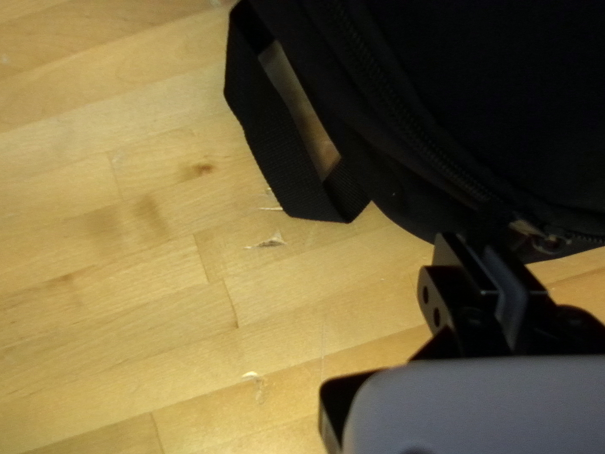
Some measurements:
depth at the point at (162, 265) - 23.6 cm
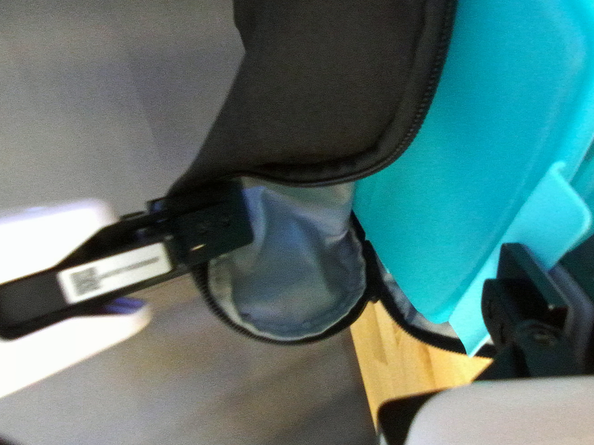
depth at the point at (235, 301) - 23.6 cm
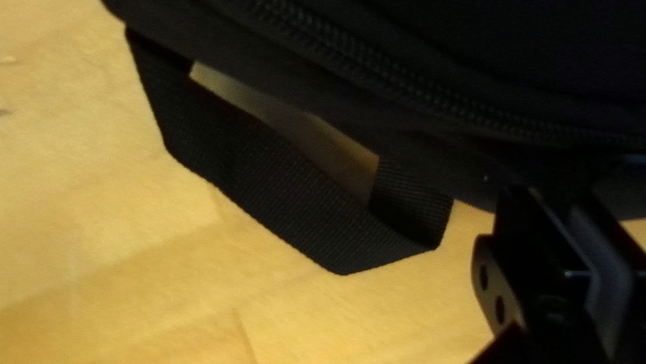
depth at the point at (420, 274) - 21.3 cm
